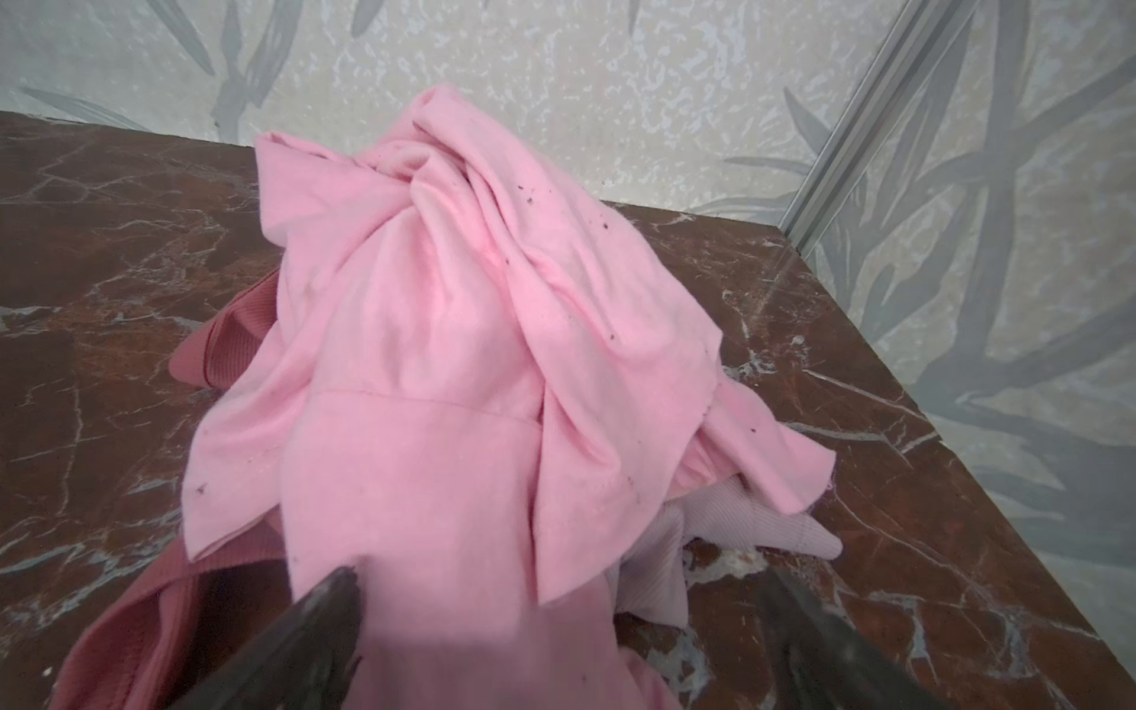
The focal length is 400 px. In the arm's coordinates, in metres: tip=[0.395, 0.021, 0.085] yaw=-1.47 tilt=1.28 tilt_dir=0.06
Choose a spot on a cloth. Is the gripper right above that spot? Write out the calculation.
Cloth: at (479, 400)
Where the gripper would land: (539, 609)
Error right in the picture ≈ -0.021 m
Error up in the picture ≈ 0.047 m
Picture right, in the arm's axes = (cos(yaw), sin(yaw)) = (cos(-1.47), sin(-1.47)) = (0.101, -0.995)
Picture up, in the arm's axes = (-sin(yaw), cos(yaw)) = (0.995, 0.101)
Move = error right × picture right + error up × picture up = -0.021 × (0.101, -0.995) + 0.047 × (0.995, 0.101) = (0.045, 0.026) m
Goal = tip + move = (0.395, 0.021) + (0.045, 0.026) = (0.440, 0.047) m
Distance to move = √(0.045² + 0.026²) = 0.052 m
Lined up (within 0.02 m)? 0.052 ≥ 0.02, so no
